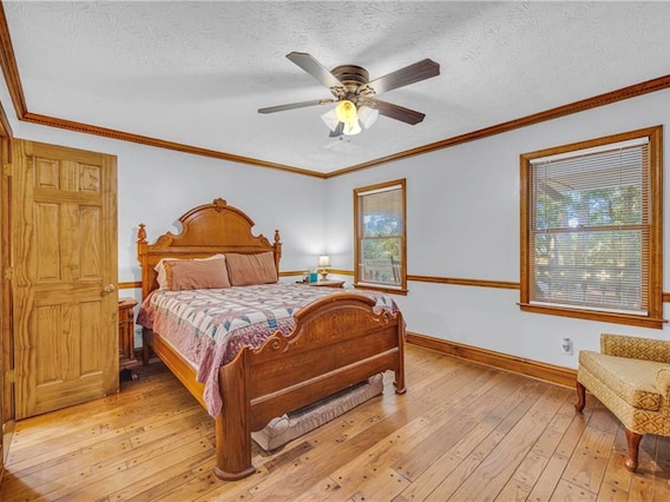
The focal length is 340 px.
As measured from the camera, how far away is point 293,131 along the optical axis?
368 cm

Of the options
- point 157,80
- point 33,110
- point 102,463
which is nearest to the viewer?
point 102,463

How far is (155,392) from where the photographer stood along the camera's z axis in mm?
3048

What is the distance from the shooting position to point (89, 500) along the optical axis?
1.76m

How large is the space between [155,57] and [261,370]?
2.17 m

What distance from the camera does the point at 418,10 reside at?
1796mm

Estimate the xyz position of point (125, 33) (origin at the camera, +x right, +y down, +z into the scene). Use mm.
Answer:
(-1239, -1290, 2017)

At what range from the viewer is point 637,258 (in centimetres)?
272

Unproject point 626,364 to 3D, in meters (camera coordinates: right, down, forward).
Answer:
(1.99, 0.77, 2.25)

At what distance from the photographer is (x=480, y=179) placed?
3707mm

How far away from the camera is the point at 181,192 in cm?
417

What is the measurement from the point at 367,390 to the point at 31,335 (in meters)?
2.67

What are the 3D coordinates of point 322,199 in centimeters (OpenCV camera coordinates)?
(-21, -88, 577)

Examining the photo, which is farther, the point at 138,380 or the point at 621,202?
the point at 138,380

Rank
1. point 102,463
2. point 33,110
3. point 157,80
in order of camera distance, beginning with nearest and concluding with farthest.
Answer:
point 102,463
point 157,80
point 33,110

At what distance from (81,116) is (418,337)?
4.37m

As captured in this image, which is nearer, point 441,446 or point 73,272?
point 441,446

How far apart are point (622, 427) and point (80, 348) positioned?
421 centimetres

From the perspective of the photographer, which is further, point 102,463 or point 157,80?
point 157,80

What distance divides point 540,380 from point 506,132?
8.20 feet

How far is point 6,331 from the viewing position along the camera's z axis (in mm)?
2461

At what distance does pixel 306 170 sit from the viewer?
17.7 feet

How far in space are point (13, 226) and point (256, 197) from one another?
273 centimetres
